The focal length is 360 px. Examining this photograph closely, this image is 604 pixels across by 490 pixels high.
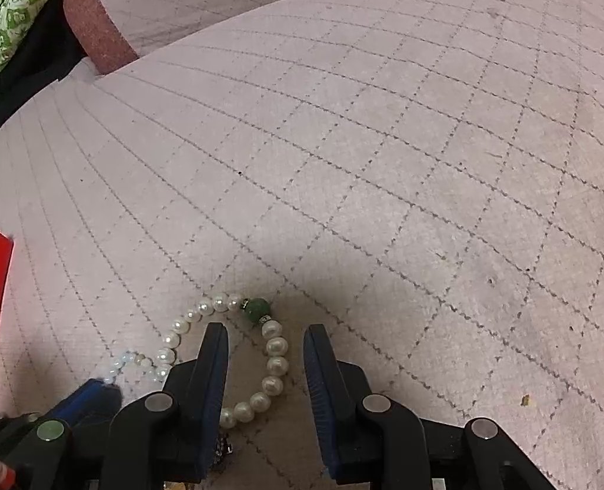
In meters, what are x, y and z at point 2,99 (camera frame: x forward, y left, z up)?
(0.453, 0.541, 0.271)

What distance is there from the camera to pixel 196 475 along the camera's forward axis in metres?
0.065

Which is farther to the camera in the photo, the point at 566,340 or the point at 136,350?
the point at 136,350

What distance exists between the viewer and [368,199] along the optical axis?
0.186m

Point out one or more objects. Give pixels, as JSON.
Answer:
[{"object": "pearl bracelet", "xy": [276, 367]}]

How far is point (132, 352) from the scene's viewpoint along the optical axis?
18.3 cm

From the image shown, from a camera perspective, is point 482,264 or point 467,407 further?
point 482,264

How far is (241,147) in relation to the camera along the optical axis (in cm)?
23.5

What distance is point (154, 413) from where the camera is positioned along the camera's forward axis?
0.071 metres

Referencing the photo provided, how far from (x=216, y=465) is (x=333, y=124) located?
20.2 centimetres

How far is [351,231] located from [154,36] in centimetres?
42.1

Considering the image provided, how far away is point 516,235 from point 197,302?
16.6 cm

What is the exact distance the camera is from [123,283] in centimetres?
21.0

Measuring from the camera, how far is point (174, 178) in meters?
0.241

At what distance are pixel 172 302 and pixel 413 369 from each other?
0.131m

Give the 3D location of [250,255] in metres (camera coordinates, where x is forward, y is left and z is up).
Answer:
(0.192, 0.028, -0.006)

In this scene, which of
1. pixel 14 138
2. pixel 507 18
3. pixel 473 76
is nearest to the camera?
pixel 473 76

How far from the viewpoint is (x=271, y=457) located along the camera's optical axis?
137mm
